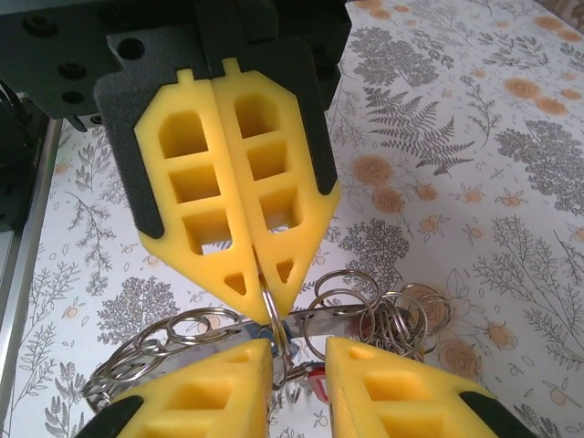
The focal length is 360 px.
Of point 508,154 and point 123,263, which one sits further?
point 508,154

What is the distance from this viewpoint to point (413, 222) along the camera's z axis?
1.058ft

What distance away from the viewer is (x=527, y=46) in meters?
0.488

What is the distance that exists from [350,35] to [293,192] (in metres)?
0.501

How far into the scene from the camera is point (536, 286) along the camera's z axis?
283 mm

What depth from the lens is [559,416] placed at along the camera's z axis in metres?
0.231

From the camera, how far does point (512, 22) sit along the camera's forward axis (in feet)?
1.723

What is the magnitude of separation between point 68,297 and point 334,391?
288mm

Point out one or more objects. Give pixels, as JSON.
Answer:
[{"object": "keyring", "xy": [360, 306]}]

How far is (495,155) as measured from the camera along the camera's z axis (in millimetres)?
368

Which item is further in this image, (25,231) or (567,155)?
(567,155)

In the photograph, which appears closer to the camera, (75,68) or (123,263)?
(75,68)

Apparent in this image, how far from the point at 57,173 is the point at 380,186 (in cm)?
33.4

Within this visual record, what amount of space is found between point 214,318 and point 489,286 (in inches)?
8.63

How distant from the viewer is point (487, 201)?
1.096 feet

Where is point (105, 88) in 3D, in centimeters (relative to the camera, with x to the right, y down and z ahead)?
(-4.4, -3.0, 8.1)

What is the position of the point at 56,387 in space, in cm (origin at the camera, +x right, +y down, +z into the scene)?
(-16.9, 11.9, 24.9)

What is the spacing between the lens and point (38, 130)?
15.70 inches
